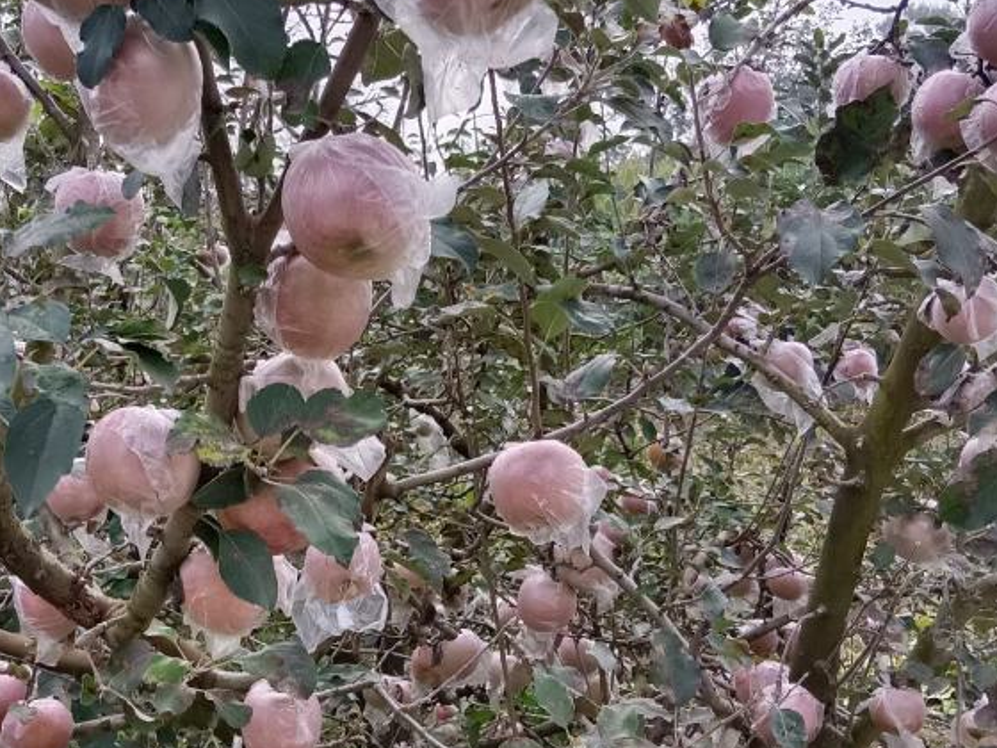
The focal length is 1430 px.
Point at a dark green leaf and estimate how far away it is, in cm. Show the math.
Position in the image: (41, 447)
Opposite edges: (18, 512), (66, 396)
Size in the image = √((66 - 18)² + (512 - 396)²) = 126 px
True size ≈ 7.2 cm
Depth = focal length · true size / size in the image = 1430 · 7.2 / 126 = 81.7 cm
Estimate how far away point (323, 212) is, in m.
0.75
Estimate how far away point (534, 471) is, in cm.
115.6
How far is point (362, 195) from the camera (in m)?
0.74
